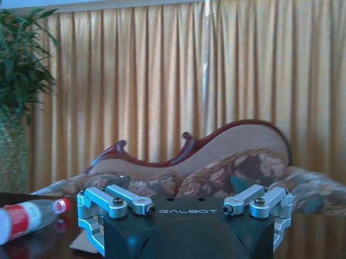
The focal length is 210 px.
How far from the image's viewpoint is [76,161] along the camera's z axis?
2.500 m

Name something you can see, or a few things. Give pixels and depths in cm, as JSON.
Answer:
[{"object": "bottle", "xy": [26, 218], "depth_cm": 39.1}]

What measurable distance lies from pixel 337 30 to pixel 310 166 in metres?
1.366

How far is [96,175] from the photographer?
159.2 cm

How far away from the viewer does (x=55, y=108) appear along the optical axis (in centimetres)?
250.3

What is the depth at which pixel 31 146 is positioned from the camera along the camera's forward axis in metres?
2.553

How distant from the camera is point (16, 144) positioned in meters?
1.849

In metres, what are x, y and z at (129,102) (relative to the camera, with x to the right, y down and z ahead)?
(-0.459, -0.320, 2.378)

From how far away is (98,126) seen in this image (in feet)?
8.082

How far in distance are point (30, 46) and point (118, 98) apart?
0.943m

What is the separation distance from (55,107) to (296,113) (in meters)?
2.686

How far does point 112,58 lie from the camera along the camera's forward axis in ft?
7.891

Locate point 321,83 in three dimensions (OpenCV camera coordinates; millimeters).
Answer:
(1509, -471, 2106)

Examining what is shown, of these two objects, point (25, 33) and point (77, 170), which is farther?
point (77, 170)

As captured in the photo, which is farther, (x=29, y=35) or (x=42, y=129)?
(x=42, y=129)

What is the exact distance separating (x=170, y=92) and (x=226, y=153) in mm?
1008

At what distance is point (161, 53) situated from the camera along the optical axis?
2.308 meters
